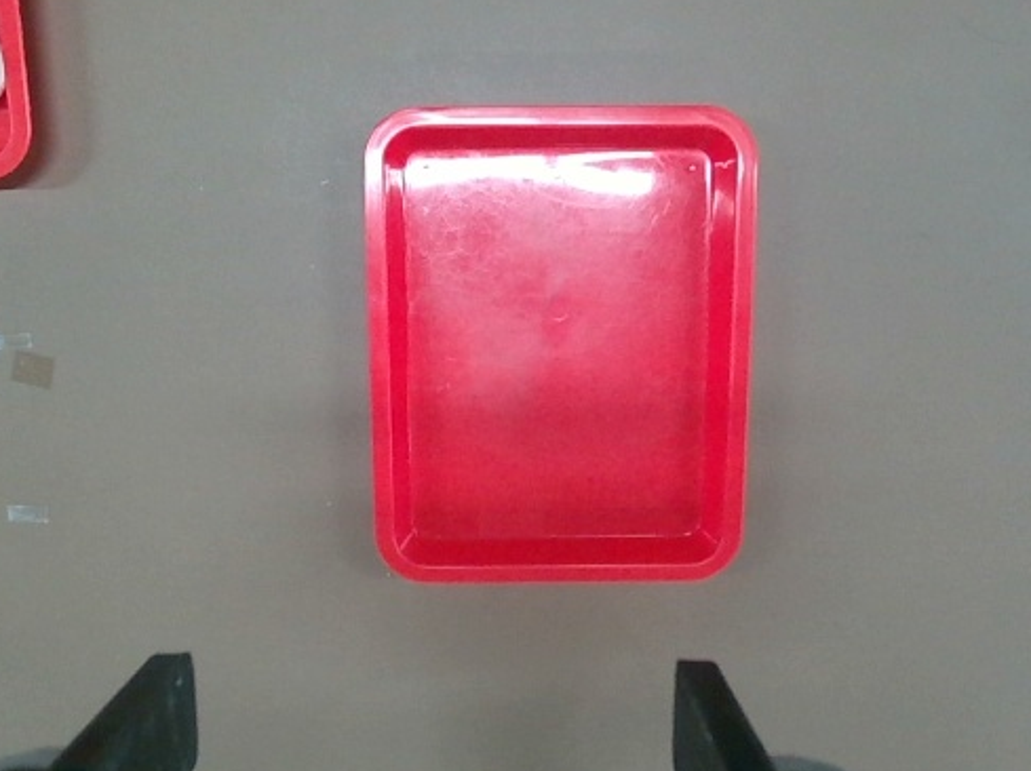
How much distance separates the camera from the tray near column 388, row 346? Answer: Close to 56.7 cm.
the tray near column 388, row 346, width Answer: I'd say 26.7 cm.
